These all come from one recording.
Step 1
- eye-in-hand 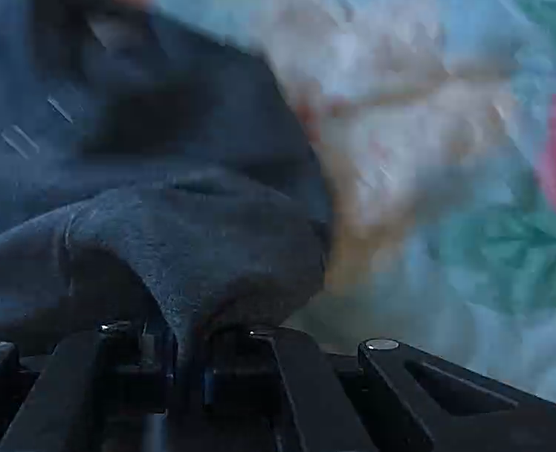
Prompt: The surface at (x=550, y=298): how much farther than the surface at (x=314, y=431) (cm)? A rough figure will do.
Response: 12

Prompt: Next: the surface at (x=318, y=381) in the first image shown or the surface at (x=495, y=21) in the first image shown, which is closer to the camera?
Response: surface at (x=318, y=381) in the first image shown

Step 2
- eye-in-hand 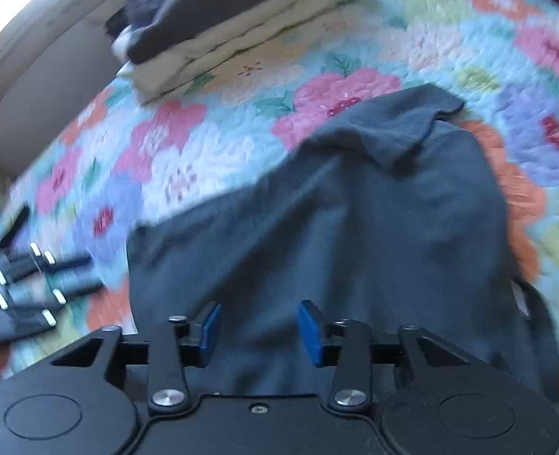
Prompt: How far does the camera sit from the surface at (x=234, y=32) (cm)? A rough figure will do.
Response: 45

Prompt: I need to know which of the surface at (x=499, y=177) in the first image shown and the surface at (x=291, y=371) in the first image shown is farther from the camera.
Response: surface at (x=499, y=177) in the first image shown

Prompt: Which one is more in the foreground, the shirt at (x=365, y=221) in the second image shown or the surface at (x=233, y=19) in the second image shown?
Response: shirt at (x=365, y=221) in the second image shown

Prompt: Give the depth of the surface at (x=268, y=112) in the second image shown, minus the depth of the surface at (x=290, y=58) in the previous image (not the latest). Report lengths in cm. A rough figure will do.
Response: 11

